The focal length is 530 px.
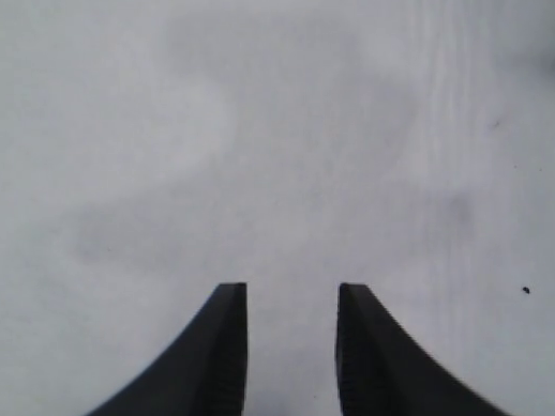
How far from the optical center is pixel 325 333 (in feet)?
0.942

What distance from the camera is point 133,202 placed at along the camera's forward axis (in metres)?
0.288

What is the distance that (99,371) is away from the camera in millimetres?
259

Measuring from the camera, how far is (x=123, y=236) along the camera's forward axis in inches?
11.08

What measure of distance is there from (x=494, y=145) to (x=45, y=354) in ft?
0.871

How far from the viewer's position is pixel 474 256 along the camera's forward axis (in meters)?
0.313

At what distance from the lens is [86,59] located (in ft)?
1.015

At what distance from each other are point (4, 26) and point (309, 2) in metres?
0.177

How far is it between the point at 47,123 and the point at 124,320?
0.381 feet

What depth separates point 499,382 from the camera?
300 mm

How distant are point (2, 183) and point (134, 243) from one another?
73mm

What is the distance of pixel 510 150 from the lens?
1.024 ft

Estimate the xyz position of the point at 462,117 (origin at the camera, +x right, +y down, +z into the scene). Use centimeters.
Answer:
(11.0, -5.4, 31.0)

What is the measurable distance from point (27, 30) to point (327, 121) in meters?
0.183

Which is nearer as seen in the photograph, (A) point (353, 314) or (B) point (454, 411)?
(B) point (454, 411)

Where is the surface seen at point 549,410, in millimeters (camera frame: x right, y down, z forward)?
(152, 113, 300)

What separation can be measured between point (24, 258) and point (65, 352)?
0.168ft

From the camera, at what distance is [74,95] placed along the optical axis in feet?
0.986

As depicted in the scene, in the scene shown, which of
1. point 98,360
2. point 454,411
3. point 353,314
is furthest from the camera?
point 98,360

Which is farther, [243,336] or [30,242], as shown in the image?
[30,242]

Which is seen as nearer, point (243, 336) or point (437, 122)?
point (243, 336)

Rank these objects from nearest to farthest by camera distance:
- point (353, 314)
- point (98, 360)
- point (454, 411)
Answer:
point (454, 411) → point (353, 314) → point (98, 360)

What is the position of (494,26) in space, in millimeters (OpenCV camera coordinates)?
(131, -110, 315)
